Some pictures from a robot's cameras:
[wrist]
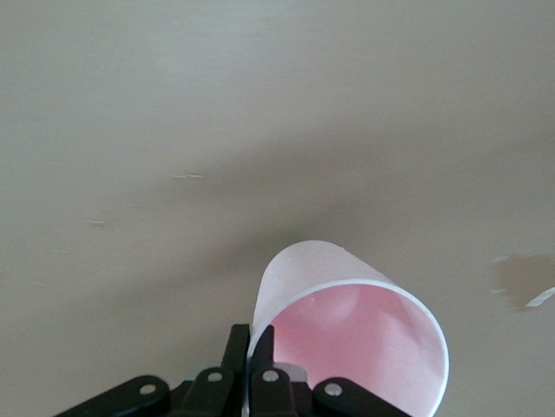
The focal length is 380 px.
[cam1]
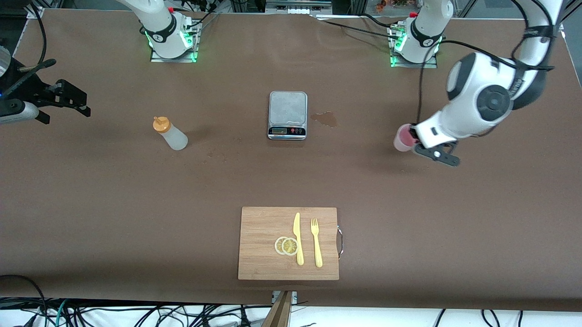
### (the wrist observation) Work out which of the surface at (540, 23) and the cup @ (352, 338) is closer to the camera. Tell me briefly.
The cup @ (352, 338).

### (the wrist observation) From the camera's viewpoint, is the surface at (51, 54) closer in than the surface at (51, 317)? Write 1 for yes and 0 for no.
1

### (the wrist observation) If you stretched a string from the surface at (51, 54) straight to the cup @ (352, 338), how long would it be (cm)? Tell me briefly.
It comes to 29.3 cm.

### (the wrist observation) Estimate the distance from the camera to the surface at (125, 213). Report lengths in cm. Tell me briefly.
Maybe 32.3 cm.

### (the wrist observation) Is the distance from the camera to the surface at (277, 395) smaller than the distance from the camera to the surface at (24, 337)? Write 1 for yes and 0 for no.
1

